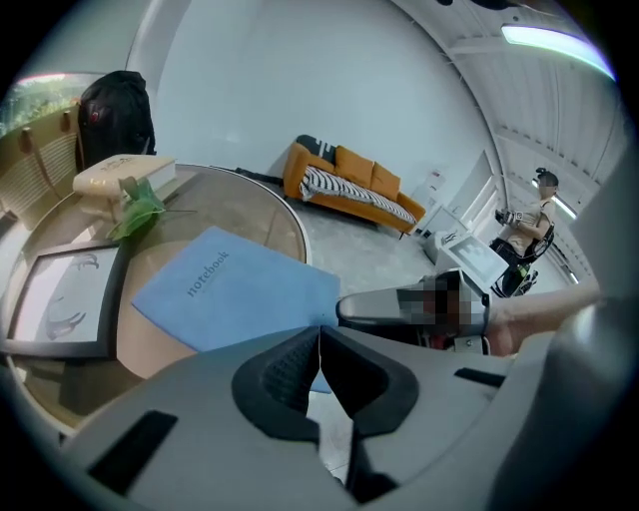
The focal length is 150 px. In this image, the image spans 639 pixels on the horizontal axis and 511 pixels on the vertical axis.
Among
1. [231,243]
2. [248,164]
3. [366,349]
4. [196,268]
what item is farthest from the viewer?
[248,164]

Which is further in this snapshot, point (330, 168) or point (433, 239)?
point (433, 239)

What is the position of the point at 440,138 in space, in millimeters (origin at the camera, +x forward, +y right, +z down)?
(1632, 1934, -1824)

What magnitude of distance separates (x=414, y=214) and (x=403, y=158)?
2.828ft

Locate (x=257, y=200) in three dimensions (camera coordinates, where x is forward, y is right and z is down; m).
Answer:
(0.377, -0.166, -0.144)

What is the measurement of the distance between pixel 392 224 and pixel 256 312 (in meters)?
1.932

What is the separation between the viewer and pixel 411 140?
1.640 m

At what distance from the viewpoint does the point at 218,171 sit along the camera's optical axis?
1.289 ft

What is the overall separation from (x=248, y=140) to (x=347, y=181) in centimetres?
120.9

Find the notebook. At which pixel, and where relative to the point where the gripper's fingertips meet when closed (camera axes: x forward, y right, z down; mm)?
(231,283), offset (36, -101, -20)

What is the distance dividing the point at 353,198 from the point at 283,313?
1.407 metres

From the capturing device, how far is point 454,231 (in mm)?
2456

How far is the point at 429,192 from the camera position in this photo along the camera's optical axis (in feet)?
6.705

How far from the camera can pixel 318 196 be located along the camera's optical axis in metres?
1.289

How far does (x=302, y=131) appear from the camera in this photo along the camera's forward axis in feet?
4.613

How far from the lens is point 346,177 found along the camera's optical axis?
159.1 centimetres

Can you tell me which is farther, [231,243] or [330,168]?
[330,168]

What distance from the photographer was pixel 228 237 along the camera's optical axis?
7.24 inches
